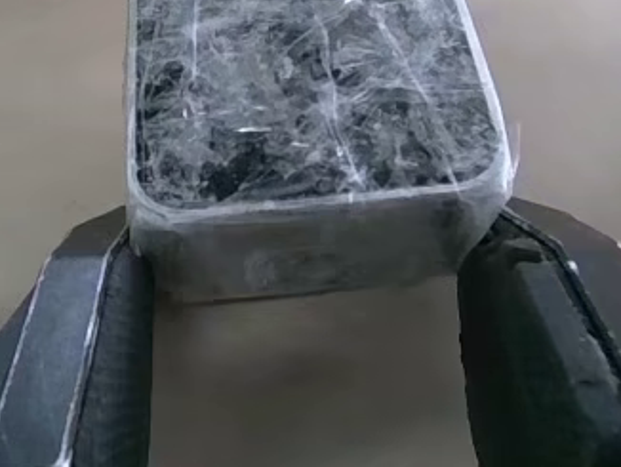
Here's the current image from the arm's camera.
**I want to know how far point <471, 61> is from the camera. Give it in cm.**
Looks like 8.7 cm.

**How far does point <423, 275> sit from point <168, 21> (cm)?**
~4.4 cm

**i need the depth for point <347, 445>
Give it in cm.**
About 9.1 cm from the camera.

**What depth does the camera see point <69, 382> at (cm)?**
Maybe 6.2 cm.

